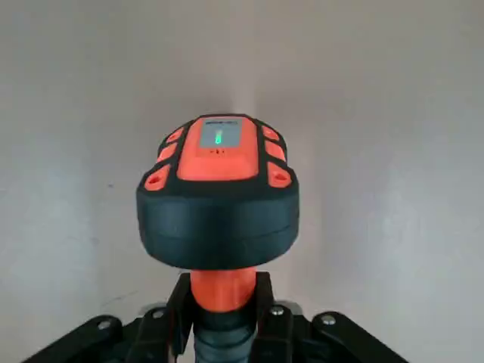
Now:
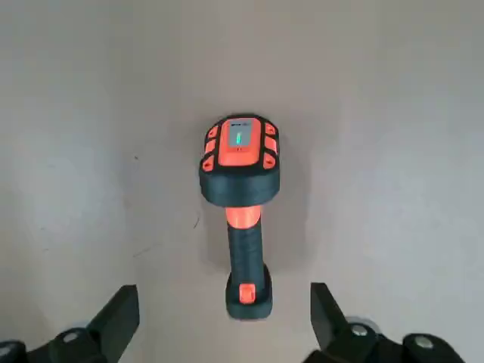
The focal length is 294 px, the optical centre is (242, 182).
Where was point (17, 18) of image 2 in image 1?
out of view
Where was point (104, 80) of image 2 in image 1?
[71, 85]
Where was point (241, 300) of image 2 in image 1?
out of view
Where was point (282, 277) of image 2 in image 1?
hidden
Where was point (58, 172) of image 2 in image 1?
[7, 195]
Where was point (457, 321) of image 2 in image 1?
out of view
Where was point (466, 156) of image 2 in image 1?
out of view
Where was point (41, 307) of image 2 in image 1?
out of view
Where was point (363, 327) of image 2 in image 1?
on the gripper
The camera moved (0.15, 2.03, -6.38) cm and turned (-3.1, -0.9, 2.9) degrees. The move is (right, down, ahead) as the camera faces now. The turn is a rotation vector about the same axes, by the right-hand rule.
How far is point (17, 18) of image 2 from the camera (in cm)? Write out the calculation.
In image 1: out of view, so can't triangulate
Depth ≈ 28.9 cm
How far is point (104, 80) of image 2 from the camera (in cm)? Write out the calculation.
In image 1: (71, 85)
Lens distortion: small
With the camera's turn undone = (71, 85) rotated by (3.1, 0.9, -2.9) degrees = (69, 77)
Disparity in x = 69 - 104 = -35 px
Pixels from centre = 69 - 242 = -173 px
Depth = (focal length · move right - pixels from centre · move ahead) / disparity = (294 · 0.15 - (-173) · (-6.38)) / (-35) = (44.1 - 1103.74) / (-35) = -1059.64 / (-35) = 30.3 cm
